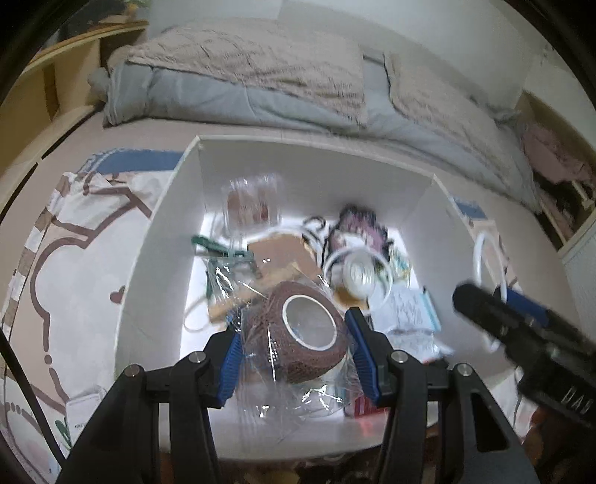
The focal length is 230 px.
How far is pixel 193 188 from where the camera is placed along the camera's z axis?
21.2cm

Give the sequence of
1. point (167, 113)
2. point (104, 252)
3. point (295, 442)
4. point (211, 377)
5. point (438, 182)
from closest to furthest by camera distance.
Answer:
point (211, 377) < point (295, 442) < point (104, 252) < point (438, 182) < point (167, 113)

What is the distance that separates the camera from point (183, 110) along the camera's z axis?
413 millimetres

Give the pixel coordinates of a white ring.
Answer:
[478,253]

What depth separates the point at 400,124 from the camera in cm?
53.7

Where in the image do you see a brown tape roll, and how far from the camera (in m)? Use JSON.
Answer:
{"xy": [298, 335], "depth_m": 0.104}

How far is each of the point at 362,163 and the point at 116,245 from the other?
31.5 centimetres

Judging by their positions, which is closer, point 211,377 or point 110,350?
point 211,377

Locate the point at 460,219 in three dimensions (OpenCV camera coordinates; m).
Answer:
(0.189, -0.042, 0.211)

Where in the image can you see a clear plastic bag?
[294,394]

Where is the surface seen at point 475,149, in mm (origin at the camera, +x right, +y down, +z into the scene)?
(644, -381, 569)

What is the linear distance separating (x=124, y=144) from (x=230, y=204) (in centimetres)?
35.2

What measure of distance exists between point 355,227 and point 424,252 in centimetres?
10.2

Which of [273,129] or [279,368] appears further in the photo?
[273,129]

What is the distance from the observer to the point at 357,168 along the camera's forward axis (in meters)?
0.247

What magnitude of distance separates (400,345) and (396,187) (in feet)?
0.643

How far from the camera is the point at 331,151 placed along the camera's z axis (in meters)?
0.229

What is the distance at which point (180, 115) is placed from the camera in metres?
0.424

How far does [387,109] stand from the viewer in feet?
1.725

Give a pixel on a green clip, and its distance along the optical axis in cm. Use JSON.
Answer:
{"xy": [219, 251], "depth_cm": 24.1}

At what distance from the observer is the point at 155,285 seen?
140 mm

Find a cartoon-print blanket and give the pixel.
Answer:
(74,267)

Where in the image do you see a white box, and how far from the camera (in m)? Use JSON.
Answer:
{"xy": [160, 238], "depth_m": 0.146}
